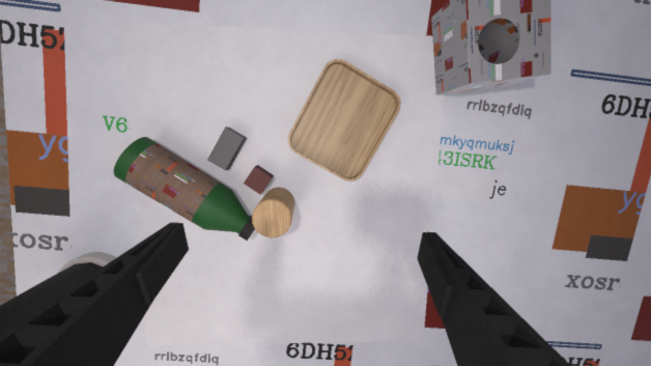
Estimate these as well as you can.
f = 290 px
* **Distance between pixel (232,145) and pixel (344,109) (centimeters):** 14.9 cm
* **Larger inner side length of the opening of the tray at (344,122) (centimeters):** 12.1 cm
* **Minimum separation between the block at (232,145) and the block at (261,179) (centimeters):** 2.7 cm
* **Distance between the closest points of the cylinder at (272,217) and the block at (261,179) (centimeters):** 0.4 cm
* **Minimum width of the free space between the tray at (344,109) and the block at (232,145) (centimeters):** 5.3 cm
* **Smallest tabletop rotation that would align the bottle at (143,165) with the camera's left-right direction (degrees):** 34 deg
